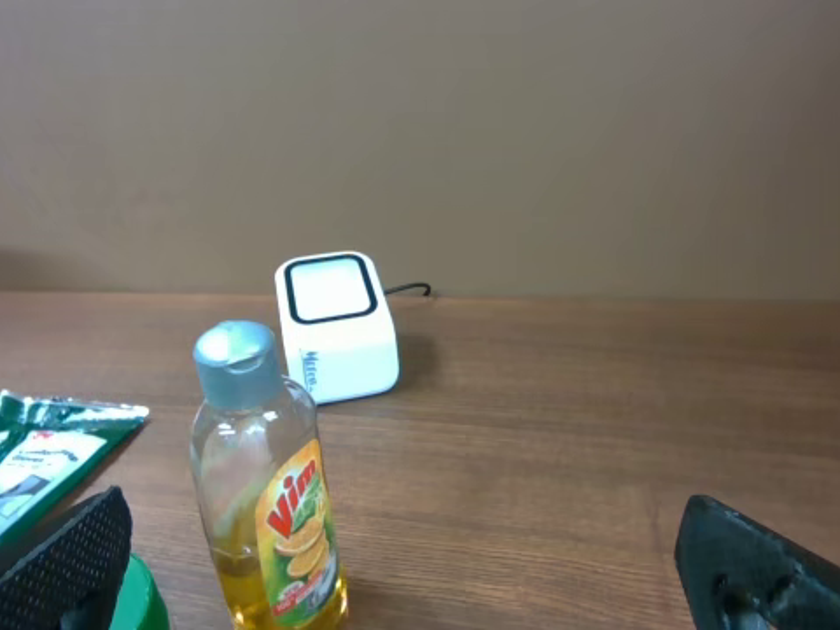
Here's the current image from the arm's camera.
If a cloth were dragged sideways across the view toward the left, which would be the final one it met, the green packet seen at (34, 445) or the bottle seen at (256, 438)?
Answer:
The green packet
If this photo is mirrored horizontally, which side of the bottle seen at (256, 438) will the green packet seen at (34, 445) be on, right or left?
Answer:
Right
